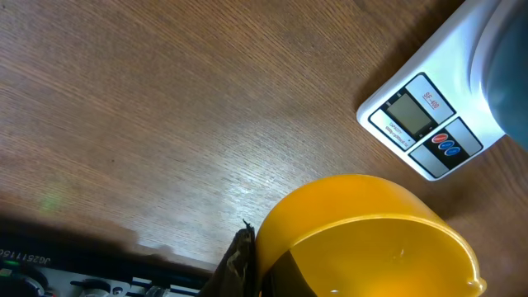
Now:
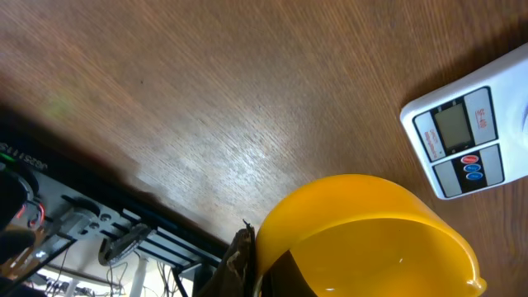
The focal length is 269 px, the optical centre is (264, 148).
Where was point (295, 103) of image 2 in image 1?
[256, 137]
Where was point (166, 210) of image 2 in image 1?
[174, 266]
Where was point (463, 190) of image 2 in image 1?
[449, 167]
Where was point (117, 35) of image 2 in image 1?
[78, 128]
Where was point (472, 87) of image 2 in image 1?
[409, 76]
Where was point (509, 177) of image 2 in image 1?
[486, 143]
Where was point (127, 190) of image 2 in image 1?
[131, 257]
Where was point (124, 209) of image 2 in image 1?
[133, 278]
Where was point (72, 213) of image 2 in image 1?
[84, 295]
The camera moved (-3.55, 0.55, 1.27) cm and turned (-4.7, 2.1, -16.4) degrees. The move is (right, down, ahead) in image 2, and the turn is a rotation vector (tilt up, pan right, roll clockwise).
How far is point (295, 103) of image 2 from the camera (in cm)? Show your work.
Match in image 1: (256, 137)
Lens distortion: small
Corrected for the turn = (256, 137) rotated by (4.7, -2.1, 16.4) degrees = (253, 112)
Disparity in x = 253 − 295 = -42 px
Pixels from centre = 253 − 264 = -11 px
Depth = (focal length × move right − pixels from centre × move ahead) / disparity = (269 × (-3.55) − (-11) × 1.27) / (-42) = (-954.95 − (-13.97)) / (-42) = -940.98 / (-42) = 22.4 cm
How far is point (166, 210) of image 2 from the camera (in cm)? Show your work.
Match in image 1: (174, 266)
Lens distortion: small
Corrected for the turn = (174, 266) rotated by (4.7, -2.1, 16.4) degrees = (139, 212)
Disparity in x = 139 − 166 = -27 px
Pixels from centre = 139 − 264 = -125 px
Depth = (focal length × move right − pixels from centre × move ahead) / disparity = (269 × (-3.55) − (-125) × 1.27) / (-27) = (-954.95 − (-158.75)) / (-27) = -796.2 / (-27) = 29.5 cm
